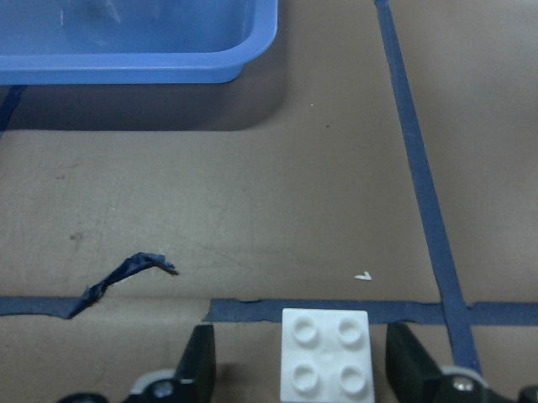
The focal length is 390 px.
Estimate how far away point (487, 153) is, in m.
0.211
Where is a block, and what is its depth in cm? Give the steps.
Pixel: (325, 368)
Endpoints: (282, 355), (370, 355)
Apparent size = 370 - 282 = 88 px
Actual size ≈ 3.1 cm
Distance = focal length × actual size / apparent size = 390 × 3.1 / 88 = 13.7 cm
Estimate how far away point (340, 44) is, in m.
0.264
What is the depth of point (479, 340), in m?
0.160
